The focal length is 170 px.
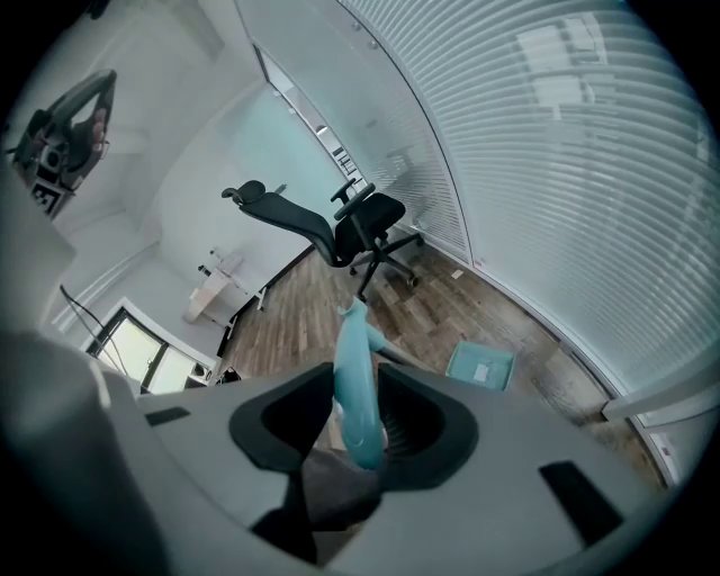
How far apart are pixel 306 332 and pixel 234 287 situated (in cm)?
212.7

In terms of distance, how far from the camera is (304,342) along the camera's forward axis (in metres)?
1.30

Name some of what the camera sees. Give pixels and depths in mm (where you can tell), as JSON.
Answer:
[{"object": "wooden floor", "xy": [428, 309], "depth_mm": 885}, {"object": "far-off pan", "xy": [483, 363]}]

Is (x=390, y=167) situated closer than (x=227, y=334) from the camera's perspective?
Yes

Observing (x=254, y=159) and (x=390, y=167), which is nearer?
(x=390, y=167)

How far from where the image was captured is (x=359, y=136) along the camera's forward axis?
931 millimetres

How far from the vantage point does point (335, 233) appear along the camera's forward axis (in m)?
1.25

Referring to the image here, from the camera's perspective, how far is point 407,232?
1.45 metres

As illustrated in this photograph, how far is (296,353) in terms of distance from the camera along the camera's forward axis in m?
1.26

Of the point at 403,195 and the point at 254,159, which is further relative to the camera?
the point at 254,159

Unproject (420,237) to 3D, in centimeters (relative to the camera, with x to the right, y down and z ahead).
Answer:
(44.6, -34.2, 121.1)

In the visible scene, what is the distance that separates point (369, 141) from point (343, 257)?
2.515 ft

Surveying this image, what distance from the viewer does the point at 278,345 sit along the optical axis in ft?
4.85

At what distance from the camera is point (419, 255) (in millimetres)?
1200

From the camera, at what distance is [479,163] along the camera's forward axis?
406mm

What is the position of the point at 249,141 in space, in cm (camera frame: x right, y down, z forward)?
(-146.0, -186.4, 157.9)

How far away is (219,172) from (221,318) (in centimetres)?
240.7

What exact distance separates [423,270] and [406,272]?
0.13 metres
